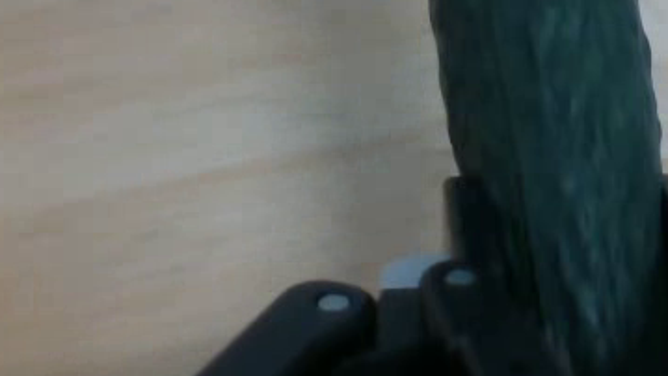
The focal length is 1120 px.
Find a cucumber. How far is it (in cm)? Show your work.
Position in the image: (542, 38)
Edge pixels: (438, 53), (643, 25)
Size in pixels = sqrt((643 - 438)^2 + (53 - 25)^2) = 207 px
Actual size: about 3.3 cm
Distance from the camera = focal length * actual size / size in pixels = 1120 * 3.3 / 207 = 17.9 cm
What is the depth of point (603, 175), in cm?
17.2
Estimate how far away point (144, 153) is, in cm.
28.9
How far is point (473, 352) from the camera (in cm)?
12.3
